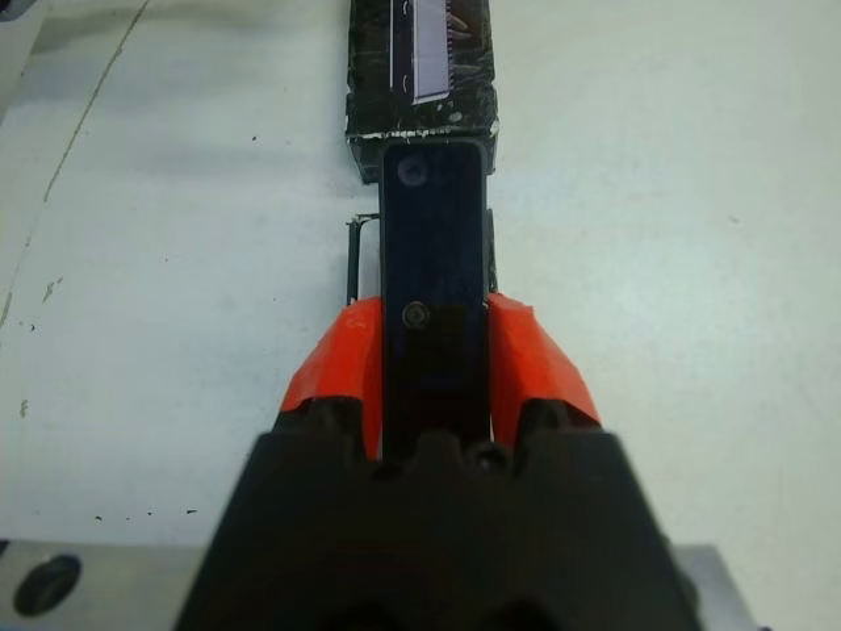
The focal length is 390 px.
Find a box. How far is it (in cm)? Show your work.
Position in the image: (418, 53)
Opposite edges: (348, 92), (494, 92)
Size in the image = 494 - 348 = 146 px
Physical size: about 5.1 cm
Distance from the camera = focal length * physical size / size in the image = 390 * 5.1 / 146 = 13.6 cm
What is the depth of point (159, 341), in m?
0.149
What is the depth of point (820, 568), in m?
0.112
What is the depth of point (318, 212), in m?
0.155
